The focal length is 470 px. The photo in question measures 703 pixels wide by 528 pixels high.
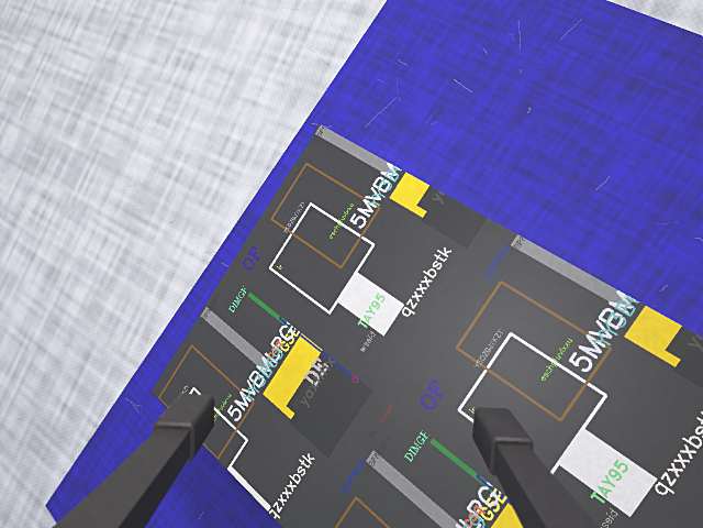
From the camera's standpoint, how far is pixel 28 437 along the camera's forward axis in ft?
0.885

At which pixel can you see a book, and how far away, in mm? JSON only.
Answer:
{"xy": [420, 340], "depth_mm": 168}

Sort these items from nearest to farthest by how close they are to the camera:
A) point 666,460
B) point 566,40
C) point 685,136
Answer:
point 666,460, point 685,136, point 566,40

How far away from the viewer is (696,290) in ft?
0.553

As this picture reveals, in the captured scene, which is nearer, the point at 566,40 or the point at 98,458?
the point at 566,40

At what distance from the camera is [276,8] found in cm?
25.6

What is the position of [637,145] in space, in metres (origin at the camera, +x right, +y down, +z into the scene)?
(0.112, -0.046, 0.183)

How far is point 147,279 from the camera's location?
10.13 inches

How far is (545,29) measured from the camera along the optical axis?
0.202 meters

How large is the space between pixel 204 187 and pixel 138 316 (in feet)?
0.259

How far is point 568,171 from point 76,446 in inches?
11.16

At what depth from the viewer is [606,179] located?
0.606 ft

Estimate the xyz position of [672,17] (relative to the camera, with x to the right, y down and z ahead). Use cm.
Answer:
(12.8, -9.8, 18.6)

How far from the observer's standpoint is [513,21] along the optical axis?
208mm

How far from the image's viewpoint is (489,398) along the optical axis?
0.157 meters

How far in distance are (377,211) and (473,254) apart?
41 mm

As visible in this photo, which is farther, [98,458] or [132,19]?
[132,19]

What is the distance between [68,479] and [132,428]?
0.051 meters
